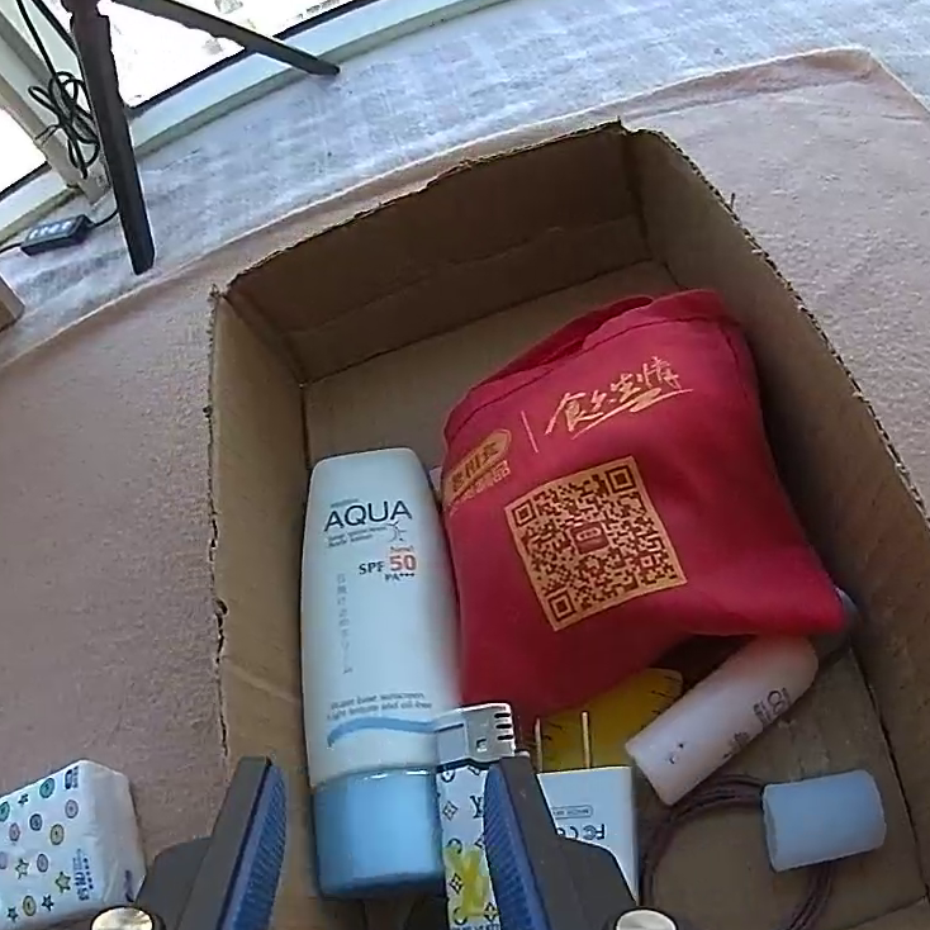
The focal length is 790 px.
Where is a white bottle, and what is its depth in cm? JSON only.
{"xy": [380, 674], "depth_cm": 21.0}
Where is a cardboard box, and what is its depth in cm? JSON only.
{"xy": [352, 337], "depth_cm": 29.5}
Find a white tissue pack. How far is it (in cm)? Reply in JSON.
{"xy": [50, 852], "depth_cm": 24.0}
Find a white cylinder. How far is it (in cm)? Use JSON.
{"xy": [824, 817], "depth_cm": 16.2}
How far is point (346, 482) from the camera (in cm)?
25.2
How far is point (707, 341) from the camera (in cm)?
19.6
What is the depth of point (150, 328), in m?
0.387
